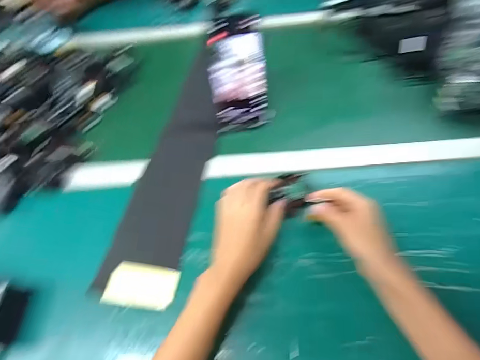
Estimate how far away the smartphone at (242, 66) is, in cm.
50.6
